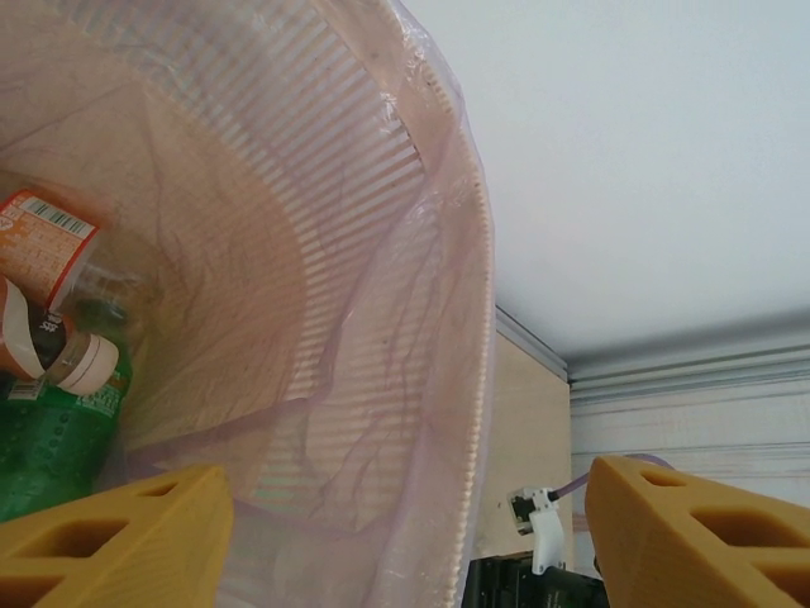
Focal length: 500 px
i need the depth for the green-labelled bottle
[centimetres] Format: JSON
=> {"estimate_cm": 27}
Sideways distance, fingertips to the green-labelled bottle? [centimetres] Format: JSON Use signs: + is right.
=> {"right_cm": -19}
